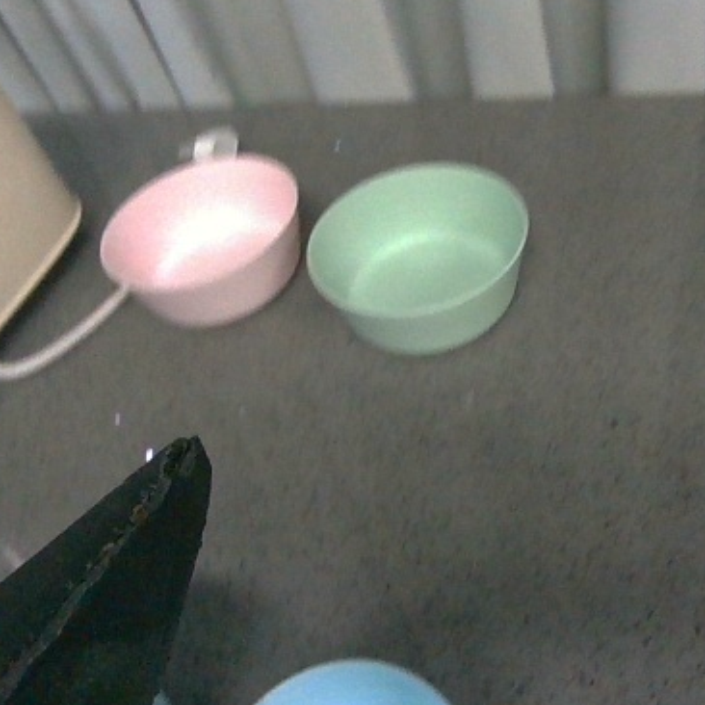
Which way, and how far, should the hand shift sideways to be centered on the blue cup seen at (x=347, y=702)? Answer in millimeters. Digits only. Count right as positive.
-33
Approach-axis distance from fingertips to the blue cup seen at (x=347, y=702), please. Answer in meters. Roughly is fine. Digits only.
0.05
